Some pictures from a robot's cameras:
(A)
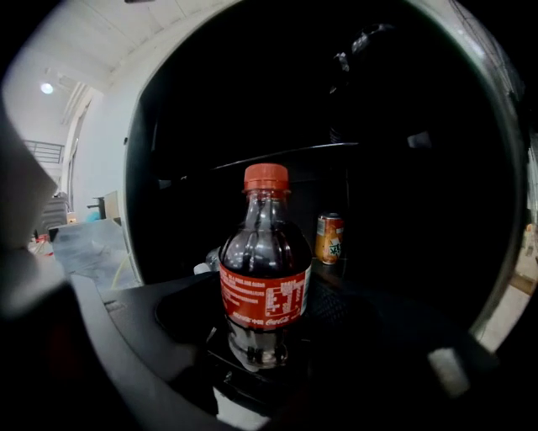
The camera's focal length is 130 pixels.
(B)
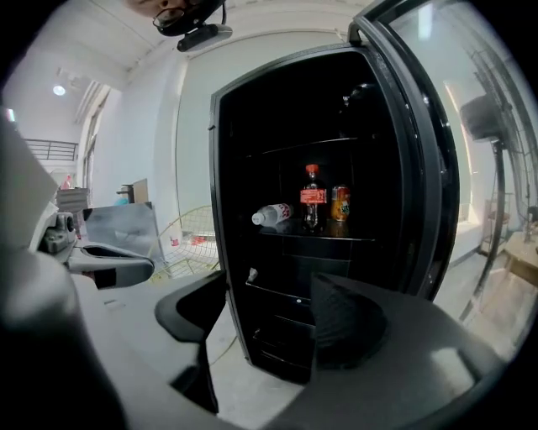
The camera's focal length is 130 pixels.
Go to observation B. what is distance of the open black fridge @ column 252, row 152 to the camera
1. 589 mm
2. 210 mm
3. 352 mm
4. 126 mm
3
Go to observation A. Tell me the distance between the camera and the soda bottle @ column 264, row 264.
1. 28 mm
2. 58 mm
2
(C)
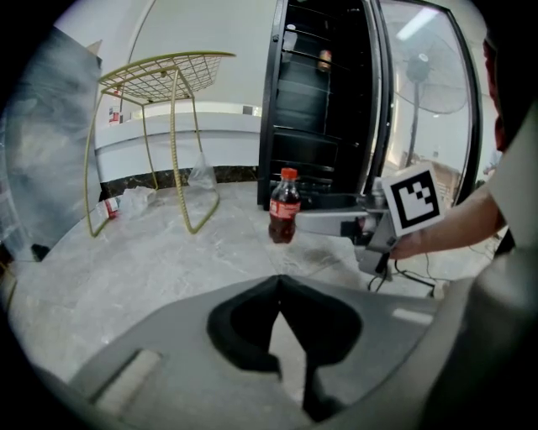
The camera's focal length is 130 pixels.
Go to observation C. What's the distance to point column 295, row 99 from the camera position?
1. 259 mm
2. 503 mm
2
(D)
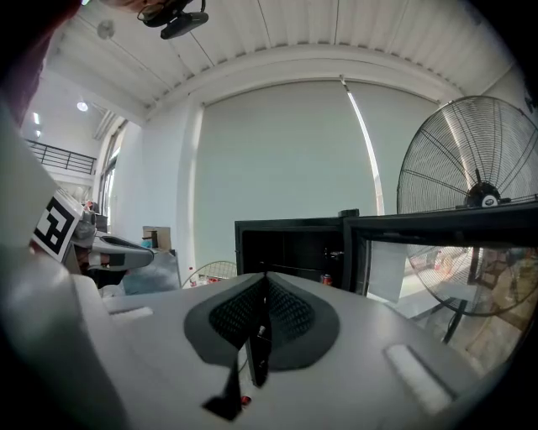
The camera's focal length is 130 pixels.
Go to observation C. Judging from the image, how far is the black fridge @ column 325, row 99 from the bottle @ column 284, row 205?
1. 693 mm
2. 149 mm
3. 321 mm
1
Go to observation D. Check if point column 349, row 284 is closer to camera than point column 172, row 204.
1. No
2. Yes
2
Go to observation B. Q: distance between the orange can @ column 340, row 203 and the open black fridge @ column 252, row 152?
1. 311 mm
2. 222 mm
1
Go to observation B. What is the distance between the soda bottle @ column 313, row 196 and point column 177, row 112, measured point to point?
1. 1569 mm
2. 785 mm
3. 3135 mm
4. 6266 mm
1
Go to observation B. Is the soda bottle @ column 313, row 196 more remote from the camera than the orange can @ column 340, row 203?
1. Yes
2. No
2
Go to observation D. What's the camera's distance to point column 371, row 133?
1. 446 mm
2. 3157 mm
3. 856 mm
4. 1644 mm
3
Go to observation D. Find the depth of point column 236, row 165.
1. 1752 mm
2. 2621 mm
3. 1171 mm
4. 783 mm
3
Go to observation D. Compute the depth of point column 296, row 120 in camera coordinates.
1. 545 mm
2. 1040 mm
2
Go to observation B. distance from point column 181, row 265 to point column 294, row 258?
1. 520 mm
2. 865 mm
2
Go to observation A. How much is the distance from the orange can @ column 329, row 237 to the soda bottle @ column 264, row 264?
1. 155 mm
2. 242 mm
2
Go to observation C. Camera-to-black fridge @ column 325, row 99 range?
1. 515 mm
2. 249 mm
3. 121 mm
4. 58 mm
1
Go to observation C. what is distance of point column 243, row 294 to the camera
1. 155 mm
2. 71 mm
2
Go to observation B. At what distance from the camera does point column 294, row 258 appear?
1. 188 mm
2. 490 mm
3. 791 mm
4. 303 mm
2
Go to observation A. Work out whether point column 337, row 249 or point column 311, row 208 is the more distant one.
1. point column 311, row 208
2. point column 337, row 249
1
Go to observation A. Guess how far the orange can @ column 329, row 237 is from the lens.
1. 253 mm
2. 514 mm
1
